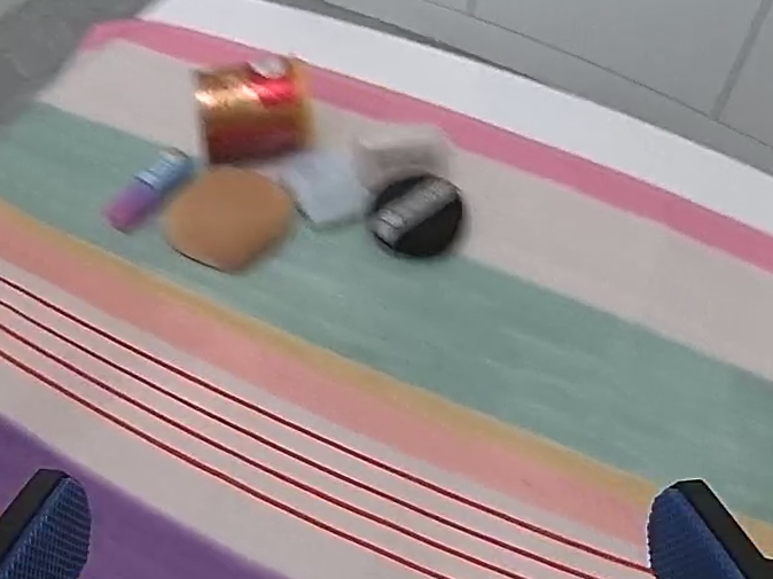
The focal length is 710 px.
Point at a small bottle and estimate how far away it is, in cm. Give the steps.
Position in the image: (173, 167)
Endpoints: (112, 225), (186, 153)
Apparent span = sqrt((186 - 112)**2 + (225 - 153)**2) = 103 px
Physical span ~ 5.9 cm
Distance from the camera = focal length * physical span / apparent span = 710 * 5.9 / 103 = 40.7 cm
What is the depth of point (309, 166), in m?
0.396
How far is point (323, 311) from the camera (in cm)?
35.1
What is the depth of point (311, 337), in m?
0.342
